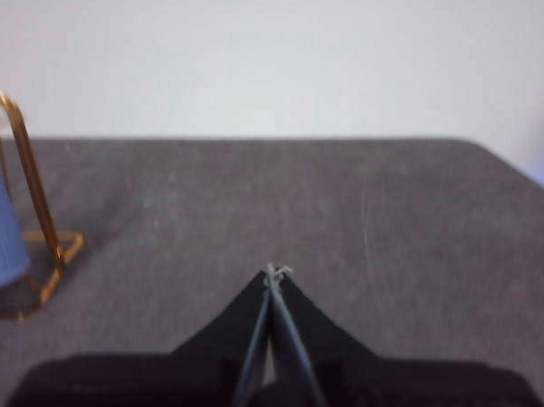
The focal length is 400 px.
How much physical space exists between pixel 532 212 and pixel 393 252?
218 millimetres

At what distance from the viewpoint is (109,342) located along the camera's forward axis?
1.031 feet

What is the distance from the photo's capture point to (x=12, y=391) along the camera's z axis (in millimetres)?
273

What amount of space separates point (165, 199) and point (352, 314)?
0.973 feet

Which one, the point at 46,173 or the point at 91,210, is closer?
the point at 91,210

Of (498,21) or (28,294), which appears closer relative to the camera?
(28,294)

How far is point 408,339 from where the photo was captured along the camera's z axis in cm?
31.9

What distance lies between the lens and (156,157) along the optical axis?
659mm

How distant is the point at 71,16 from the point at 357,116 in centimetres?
51.4

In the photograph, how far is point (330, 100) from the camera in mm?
745

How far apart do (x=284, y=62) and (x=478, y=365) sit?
708 mm

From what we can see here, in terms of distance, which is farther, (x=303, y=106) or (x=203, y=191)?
(x=303, y=106)

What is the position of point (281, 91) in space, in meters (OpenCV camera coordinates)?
(0.018, -0.205, 0.736)

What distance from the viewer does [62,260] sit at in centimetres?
39.5

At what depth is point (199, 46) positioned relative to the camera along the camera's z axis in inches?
27.20

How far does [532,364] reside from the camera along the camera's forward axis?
0.298 m

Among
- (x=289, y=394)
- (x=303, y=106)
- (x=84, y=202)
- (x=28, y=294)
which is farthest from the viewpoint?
(x=303, y=106)

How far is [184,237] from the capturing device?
448 millimetres

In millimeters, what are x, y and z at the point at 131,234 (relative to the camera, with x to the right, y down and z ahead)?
(-157, 35, 452)

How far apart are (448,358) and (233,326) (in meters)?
0.269

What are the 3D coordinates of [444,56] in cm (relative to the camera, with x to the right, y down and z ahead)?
(30.4, -26.0, 71.3)

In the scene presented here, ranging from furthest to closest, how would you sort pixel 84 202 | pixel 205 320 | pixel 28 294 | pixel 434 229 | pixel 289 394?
pixel 84 202 → pixel 434 229 → pixel 28 294 → pixel 205 320 → pixel 289 394

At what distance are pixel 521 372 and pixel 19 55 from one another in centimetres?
80.7
